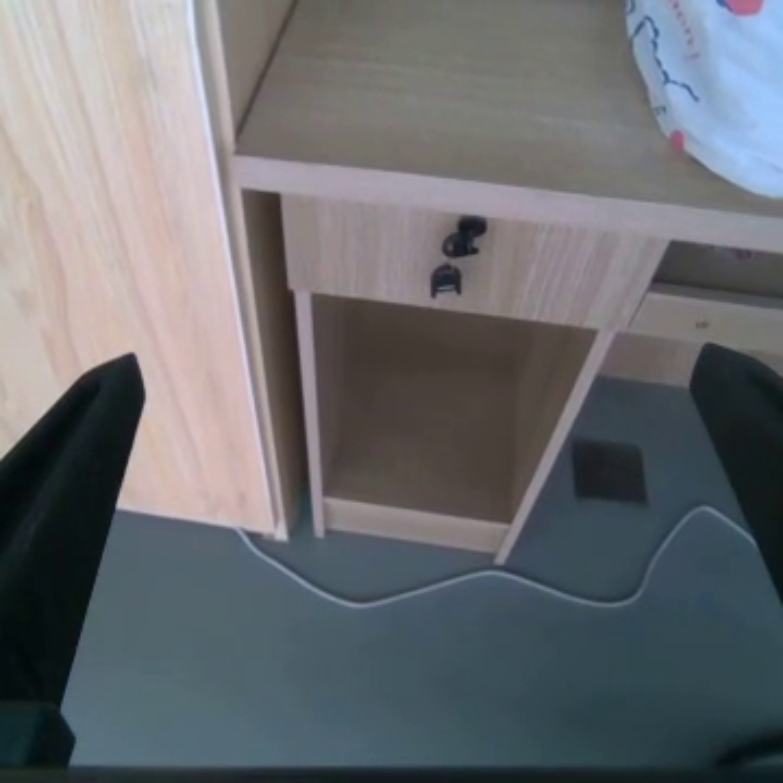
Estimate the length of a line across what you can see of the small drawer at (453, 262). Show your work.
Actual size ≈ 29.2 cm
Opposite edges: (287, 244), (646, 284)
Size in the image = √((646 - 287)² + (284 - 244)²) = 361 px
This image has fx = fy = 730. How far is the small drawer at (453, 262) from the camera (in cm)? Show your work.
Depth = focal length · actual size / size in the image = 730 · 29.2 / 361 = 59.0 cm
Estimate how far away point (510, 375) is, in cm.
115.0
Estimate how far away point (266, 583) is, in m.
1.105
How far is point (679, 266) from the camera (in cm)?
58.5
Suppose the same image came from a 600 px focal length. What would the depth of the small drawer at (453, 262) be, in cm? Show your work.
Depth = focal length · actual size / size in the image = 600 · 29.2 / 361 = 48.5 cm
